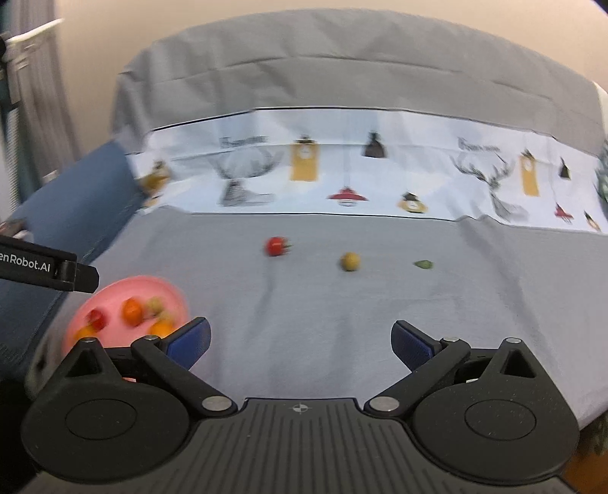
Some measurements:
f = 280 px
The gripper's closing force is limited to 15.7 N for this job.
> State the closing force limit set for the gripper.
The closing force limit is 15.7 N.
> Which of the tomato at (276, 246) and the point at (304, 304) is at the greater distance from the camera? Reply in plain English.
The tomato, by depth.
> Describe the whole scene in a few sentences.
Two black gripper parts with blue pads reach in from the bottom of the view over a surface covered in grey fabric. A red tomato-like item, a yellowish round item and a small green item lie in a spread-out row, and a pink plate on the left holds more round items in red, orange and yellow. Behind them is a white strip of fabric printed with deer and hanging lamps, with more grey material above it.
> need distance the point at (304, 304) to the tomato at (276, 246)
Reply in plain English.
The distance is about 121 millimetres.
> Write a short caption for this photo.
A robot's black grippers face a grey-covered surface with a few small items on it and a pink plate of round fruit-like items to the left.
> Distance from the small round fruit at (350, 262) to the point at (423, 263)? Reply in plain English.
My estimate is 123 millimetres.
